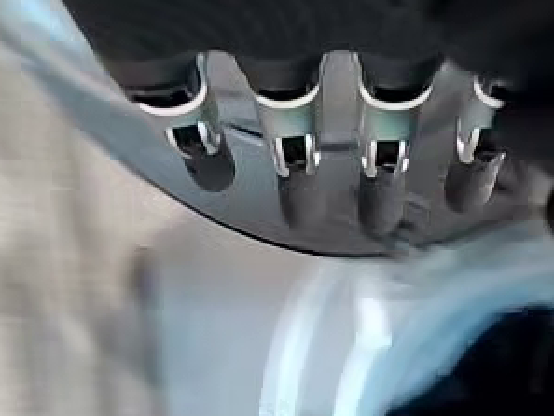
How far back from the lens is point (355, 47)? 8.6 centimeters
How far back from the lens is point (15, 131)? 57.3 centimeters
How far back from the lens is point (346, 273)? 40.9 centimeters
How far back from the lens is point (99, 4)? 8.6 centimeters
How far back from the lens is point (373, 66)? 11.0 centimeters
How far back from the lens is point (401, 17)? 7.5 centimeters
